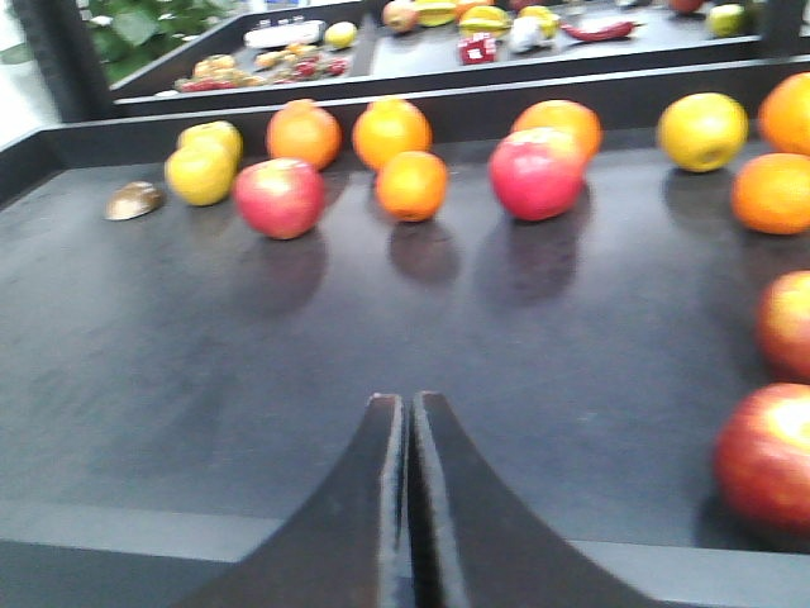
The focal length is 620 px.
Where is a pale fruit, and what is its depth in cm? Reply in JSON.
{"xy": [704, 127], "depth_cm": 65.7}
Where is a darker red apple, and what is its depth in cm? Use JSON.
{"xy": [763, 442], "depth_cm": 29.7}
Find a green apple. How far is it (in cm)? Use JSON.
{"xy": [727, 19], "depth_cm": 108.6}
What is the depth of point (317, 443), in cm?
44.1
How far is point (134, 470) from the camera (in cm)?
44.5
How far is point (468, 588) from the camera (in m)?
0.060
